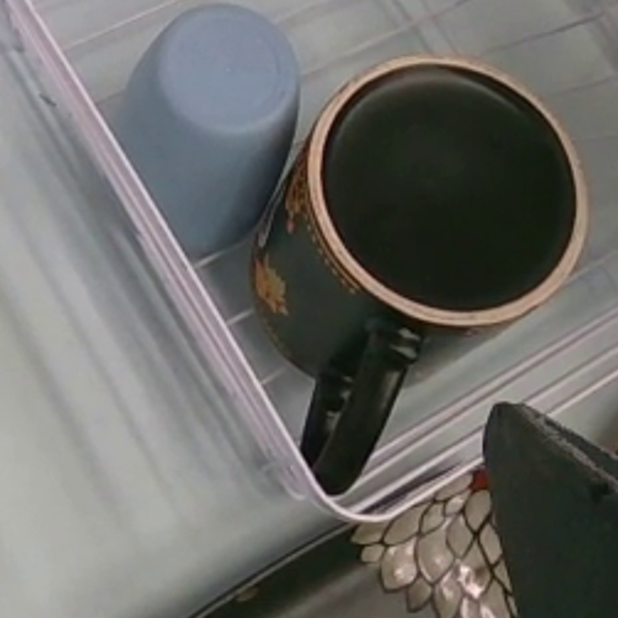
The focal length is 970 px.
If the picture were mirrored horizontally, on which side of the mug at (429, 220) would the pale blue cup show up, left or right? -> right
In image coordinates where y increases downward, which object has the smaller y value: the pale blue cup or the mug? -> the pale blue cup
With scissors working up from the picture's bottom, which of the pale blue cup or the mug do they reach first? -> the mug
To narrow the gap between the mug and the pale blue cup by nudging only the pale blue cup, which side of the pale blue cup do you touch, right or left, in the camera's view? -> left
